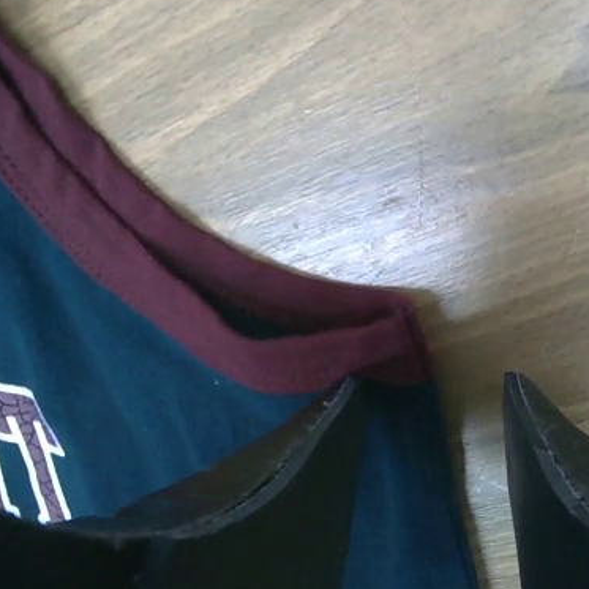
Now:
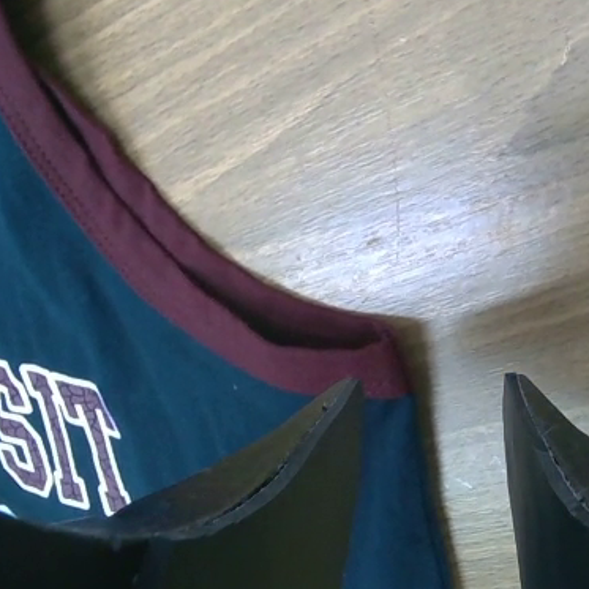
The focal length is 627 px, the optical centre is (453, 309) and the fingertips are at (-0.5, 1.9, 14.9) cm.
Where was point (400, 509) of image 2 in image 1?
[424, 518]
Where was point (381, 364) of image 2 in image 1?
[396, 349]
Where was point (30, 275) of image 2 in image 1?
out of view
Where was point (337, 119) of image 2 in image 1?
[346, 54]
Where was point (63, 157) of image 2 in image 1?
out of view
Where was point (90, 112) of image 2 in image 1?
[25, 52]
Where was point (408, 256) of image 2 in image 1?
[434, 218]
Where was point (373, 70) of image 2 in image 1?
out of view
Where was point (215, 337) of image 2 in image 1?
[185, 328]
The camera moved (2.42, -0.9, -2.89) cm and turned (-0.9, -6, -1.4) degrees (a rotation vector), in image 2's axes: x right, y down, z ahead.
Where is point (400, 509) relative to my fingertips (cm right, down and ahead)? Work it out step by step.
In image 1: (424, 518)
Lens distortion: small
Corrected for the turn = (424, 518) rotated by (0.9, 6, 1.4) degrees = (485, 507)
Disparity in x = 485 − 400 = 85 px
Pixels from centre = 485 − 453 = 32 px
Depth = (focal length × move right − pixels from centre × move ahead) ÷ disparity = (627 × 2.42 − 32 × (-2.89)) ÷ 85 = (1517.34 − (-92.48)) ÷ 85 = 1609.82 ÷ 85 = 18.9 cm
Right of the camera = (x − centre x) × depth ÷ focal length = (400 − 453) × 18.9 ÷ 627 = -1.6 cm
Down from the camera = (y − centre y) × depth ÷ focal length = (509 − 309) × 18.9 ÷ 627 = 6.0 cm
From the fingertips = (right, down, depth) − fingertips = (-1.6, 6.0, 18.9) − (-0.5, 1.9, 14.9) = (-1.1, 4.1, 4.0) cm
Would closing now pinch that exact spot? no
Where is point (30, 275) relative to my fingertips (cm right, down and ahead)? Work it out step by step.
In image 1: out of view, so can't triangulate
Depth by eye ≈ 21.5 cm
Right of the camera ≈ -14.7 cm
Down from the camera ≈ -1.2 cm
From the fingertips = (right, down, depth) − fingertips = (-14.7, -1.2, 21.5) − (-0.5, 1.9, 14.9) = (-14.2, -3.1, 6.6) cm
Would closing now pinch that exact spot? no
